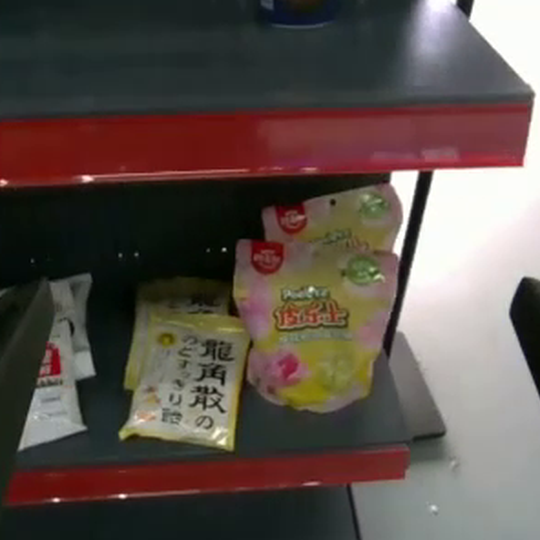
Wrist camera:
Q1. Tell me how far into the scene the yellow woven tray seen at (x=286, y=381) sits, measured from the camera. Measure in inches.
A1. not found

Q2. width of the yellow-white bag seen at (x=190, y=385), in inches?
A2. 4.8 inches

Q3. The pink-green bag seen at (x=318, y=320): how wide, in inches?
A3. 6.2 inches

